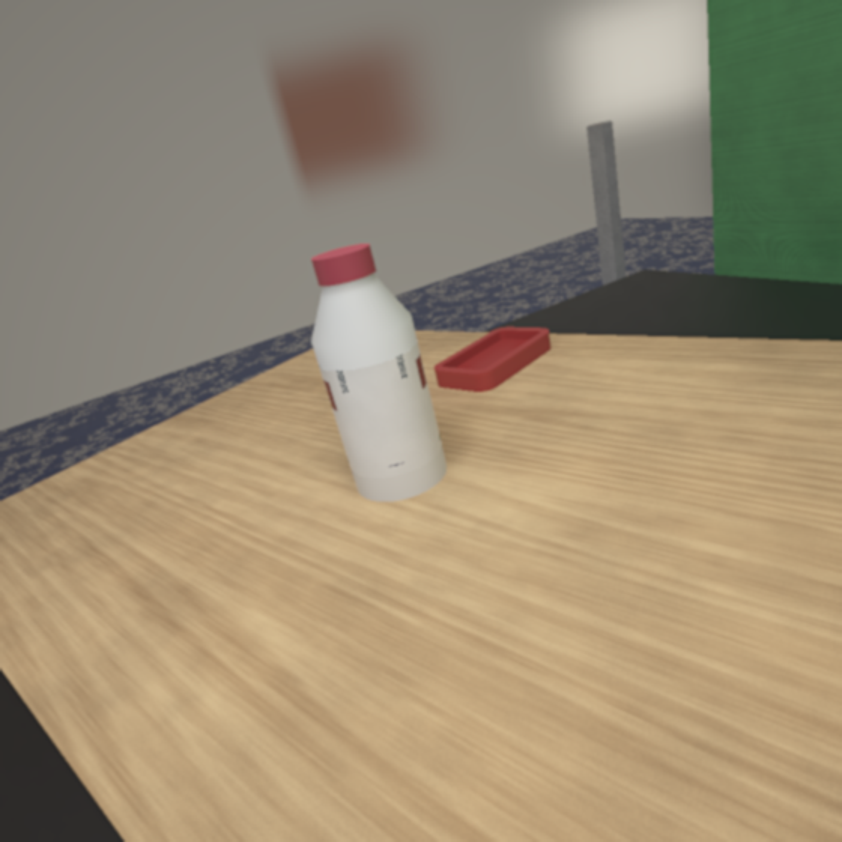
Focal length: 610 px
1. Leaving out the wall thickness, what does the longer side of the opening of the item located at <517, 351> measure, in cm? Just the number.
8.0
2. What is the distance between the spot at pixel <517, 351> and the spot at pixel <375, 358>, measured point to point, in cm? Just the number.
18.7
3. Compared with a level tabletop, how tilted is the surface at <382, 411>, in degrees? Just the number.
90
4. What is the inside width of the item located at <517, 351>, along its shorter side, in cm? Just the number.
4.1
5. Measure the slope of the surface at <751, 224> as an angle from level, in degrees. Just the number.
90
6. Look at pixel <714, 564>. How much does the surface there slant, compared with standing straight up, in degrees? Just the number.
90
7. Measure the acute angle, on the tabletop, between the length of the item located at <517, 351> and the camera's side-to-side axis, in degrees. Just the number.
48
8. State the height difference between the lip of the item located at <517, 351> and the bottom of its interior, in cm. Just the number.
0.8
